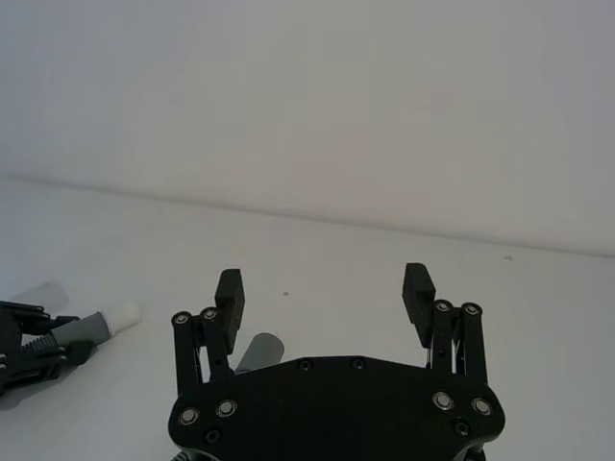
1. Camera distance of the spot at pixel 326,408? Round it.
11 centimetres
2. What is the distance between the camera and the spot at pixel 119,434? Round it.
25 centimetres
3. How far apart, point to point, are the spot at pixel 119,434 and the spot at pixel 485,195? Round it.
43 centimetres
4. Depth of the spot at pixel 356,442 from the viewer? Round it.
10 centimetres
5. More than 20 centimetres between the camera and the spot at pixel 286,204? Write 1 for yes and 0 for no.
1
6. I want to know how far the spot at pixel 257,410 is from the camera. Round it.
11 centimetres
